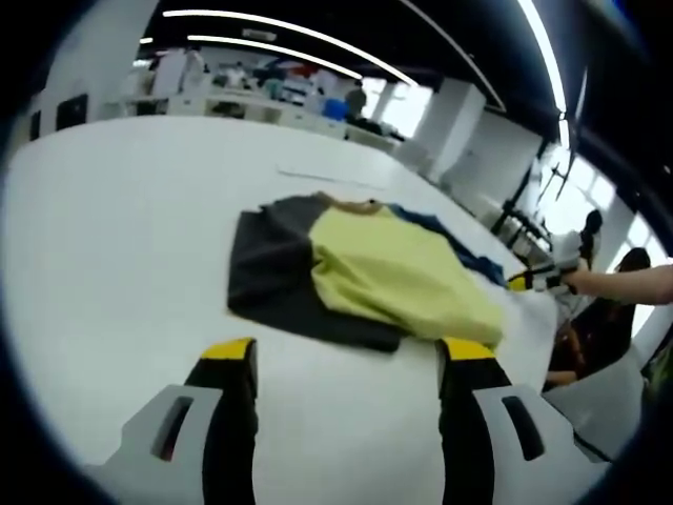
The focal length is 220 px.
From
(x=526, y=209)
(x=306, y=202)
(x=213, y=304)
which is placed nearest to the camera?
(x=213, y=304)

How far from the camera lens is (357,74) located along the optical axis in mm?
4871

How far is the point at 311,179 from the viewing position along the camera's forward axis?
0.452m

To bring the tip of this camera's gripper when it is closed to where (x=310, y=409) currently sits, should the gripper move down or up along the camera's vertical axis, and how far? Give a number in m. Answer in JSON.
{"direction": "down", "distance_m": 0.060}

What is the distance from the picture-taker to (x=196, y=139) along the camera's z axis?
440 millimetres

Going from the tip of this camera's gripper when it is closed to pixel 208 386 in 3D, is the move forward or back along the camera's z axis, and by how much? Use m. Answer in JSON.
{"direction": "back", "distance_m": 0.063}

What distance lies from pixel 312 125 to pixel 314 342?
7.848 feet

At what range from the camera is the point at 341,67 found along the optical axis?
464.7 cm

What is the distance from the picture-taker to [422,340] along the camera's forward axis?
8.16 inches

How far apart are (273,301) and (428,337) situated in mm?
150

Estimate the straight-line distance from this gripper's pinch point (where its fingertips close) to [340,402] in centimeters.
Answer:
6.1

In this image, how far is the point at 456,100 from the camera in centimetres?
312.1

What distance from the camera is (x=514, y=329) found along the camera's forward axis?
0.918 feet

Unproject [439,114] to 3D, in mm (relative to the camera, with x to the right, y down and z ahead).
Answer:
(1802, -2570, 3475)

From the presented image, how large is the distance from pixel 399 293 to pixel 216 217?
0.763 ft

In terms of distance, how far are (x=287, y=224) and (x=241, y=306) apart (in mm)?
121

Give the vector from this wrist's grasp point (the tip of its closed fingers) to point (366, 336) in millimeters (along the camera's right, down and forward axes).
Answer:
(21, 26, 58)

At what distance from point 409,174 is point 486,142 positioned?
4.259 m

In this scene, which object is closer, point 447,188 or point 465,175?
point 447,188

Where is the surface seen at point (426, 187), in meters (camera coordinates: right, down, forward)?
(0.330, -0.244, 0.847)

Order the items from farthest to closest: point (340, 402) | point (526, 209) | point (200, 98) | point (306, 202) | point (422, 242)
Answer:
point (200, 98) > point (526, 209) > point (422, 242) > point (306, 202) > point (340, 402)

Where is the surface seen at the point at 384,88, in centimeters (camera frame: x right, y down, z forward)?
(105.0, -427.6, 485.8)

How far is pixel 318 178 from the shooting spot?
470 mm

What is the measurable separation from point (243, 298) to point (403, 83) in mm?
6199

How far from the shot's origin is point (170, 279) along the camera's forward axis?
0.153 meters

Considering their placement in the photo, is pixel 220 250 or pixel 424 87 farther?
pixel 424 87

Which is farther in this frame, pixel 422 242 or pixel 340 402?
pixel 422 242
